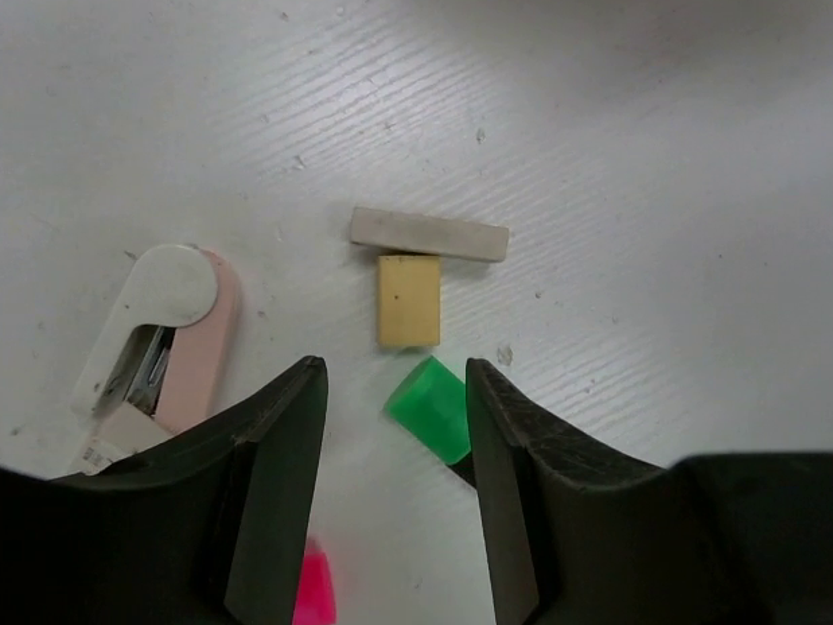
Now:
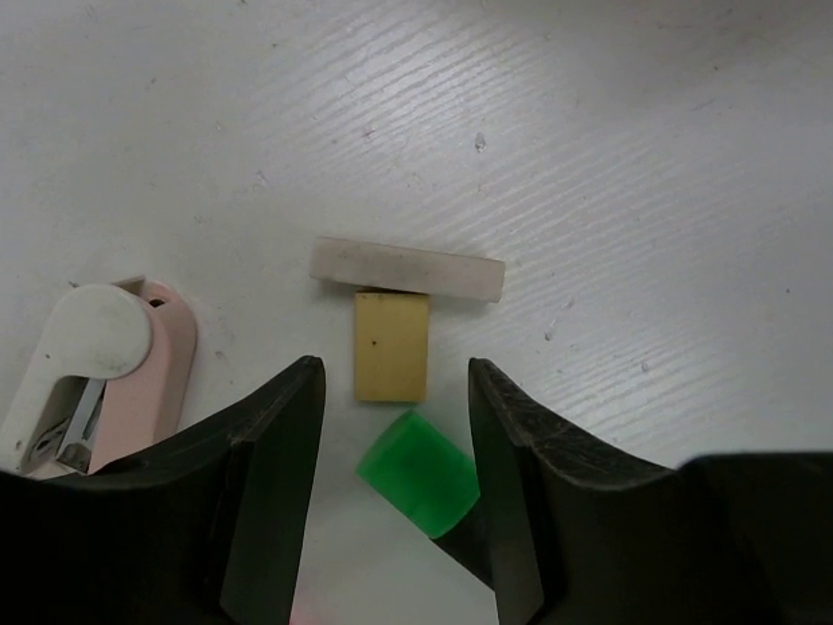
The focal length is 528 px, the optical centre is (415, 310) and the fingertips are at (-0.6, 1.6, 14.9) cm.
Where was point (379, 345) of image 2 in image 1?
[400, 299]
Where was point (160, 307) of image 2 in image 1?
[220, 267]
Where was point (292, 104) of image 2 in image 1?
[326, 100]
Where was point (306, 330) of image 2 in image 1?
[338, 289]
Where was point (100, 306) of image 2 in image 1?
[176, 261]
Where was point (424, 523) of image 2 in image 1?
[440, 452]
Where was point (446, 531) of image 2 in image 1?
[458, 460]
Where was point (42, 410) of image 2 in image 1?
[119, 355]
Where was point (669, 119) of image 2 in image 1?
[626, 120]
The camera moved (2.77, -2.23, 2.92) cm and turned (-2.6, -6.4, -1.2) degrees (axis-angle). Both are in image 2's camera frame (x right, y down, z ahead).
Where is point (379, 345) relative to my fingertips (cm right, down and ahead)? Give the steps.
In image 1: (400, 299)
Lens distortion: small
Without the rotation = (400, 299) rotated by (2.6, 6.4, 1.2) degrees = (460, 275)
Shift in x = 460 - 379 = 81 px
Pixels from centre = 460 - 415 = 45 px
Depth = (focal length * move right - pixels from centre * move ahead) / shift = (528 * 2.77 - 45 * 2.92) / 81 = (1462.56 - 131.4) / 81 = 1331.16 / 81 = 16.4 cm
Right of the camera = (x - centre x) * depth / focal length = (379 - 415) * 16.4 / 528 = -1.1 cm
Down from the camera = (y - centre y) * depth / focal length = (345 - 310) * 16.4 / 528 = 1.1 cm
Offset = (right, down, depth) - fingertips = (-1.1, 1.1, 16.4) - (-0.6, 1.6, 14.9) = (-0.5, -0.5, 1.5) cm
If I closed now, would that point be between the fingertips? maybe
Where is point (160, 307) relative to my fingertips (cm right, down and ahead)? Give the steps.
In image 1: (220, 267)
Lens distortion: small
Without the rotation = (220, 267) rotated by (2.6, 6.4, 1.2) degrees = (285, 241)
Shift in x = 285 - 160 = 125 px
Pixels from centre = 285 - 415 = -130 px
Depth = (focal length * move right - pixels from centre * move ahead) / shift = (528 * 2.77 - (-130) * 2.92) / 125 = (1462.56 - (-379.6)) / 125 = 1842.16 / 125 = 14.7 cm
Right of the camera = (x - centre x) * depth / focal length = (160 - 415) * 14.7 / 528 = -7.1 cm
Down from the camera = (y - centre y) * depth / focal length = (307 - 310) * 14.7 / 528 = -0.1 cm
Offset = (right, down, depth) - fingertips = (-7.1, -0.1, 14.7) - (-0.6, 1.6, 14.9) = (-6.5, -1.7, -0.2) cm
If I closed now, would that point be between the fingertips? no
